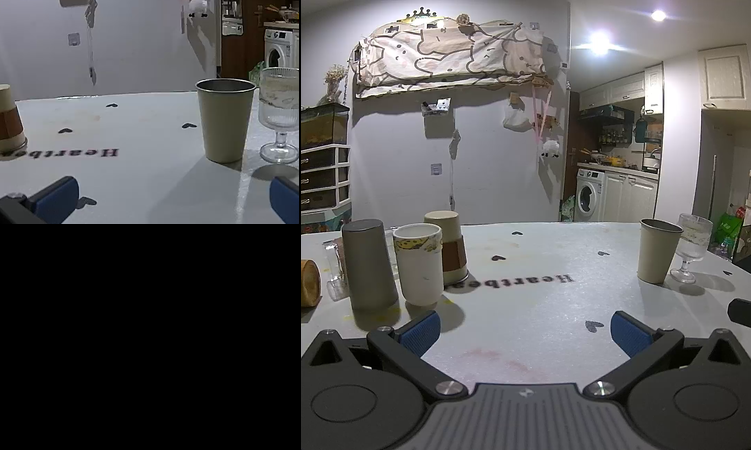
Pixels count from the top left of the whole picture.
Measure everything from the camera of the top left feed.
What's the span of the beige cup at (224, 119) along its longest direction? 12 cm
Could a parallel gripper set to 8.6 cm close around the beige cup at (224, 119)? Yes
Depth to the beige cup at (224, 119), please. 38 cm
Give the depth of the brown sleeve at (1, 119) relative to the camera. 43 cm
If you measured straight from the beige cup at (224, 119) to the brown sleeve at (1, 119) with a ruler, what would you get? 35 cm
